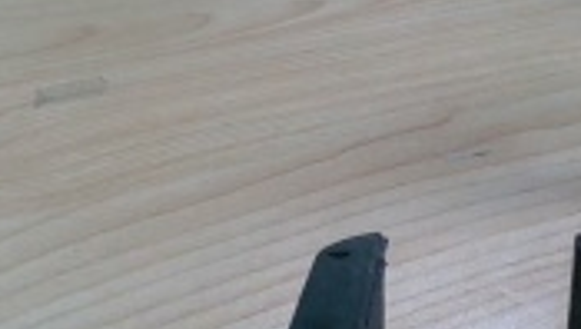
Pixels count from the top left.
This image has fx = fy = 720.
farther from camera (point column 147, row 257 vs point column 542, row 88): point column 542, row 88
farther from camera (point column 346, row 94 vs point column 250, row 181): point column 346, row 94
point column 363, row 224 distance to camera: 20.2 cm
